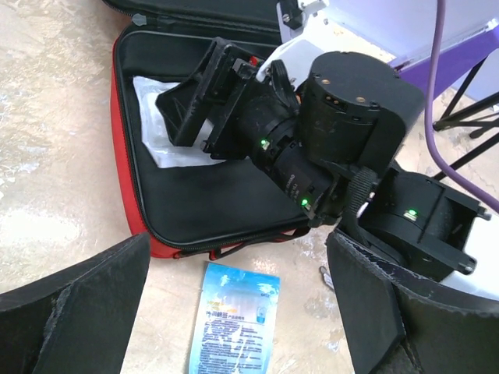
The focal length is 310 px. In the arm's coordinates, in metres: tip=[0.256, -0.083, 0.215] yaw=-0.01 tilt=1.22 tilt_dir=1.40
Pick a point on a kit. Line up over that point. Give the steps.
Kit: pixel (214, 208)
Where the gripper would land: (163, 270)
Gap right in the image ≈ 0.050 m
Gap up in the image ≈ 0.073 m
Image right, in the arm's axes = (cos(yaw), sin(yaw)) = (cos(-0.01), sin(-0.01)) = (1.000, -0.010)
Image up, in the arm's axes = (-sin(yaw), cos(yaw)) = (0.010, 1.000)
Move = gap right × image right + gap up × image up = 0.050 × (1.000, -0.010) + 0.073 × (0.010, 1.000) = (0.051, 0.072) m
Goal = tip + move = (0.256, -0.083) + (0.051, 0.072) = (0.307, -0.011) m
Length of the move = √(0.051² + 0.072²) = 0.088 m
Lined up before moving (within 0.02 m)? 0.088 ≥ 0.02, so no
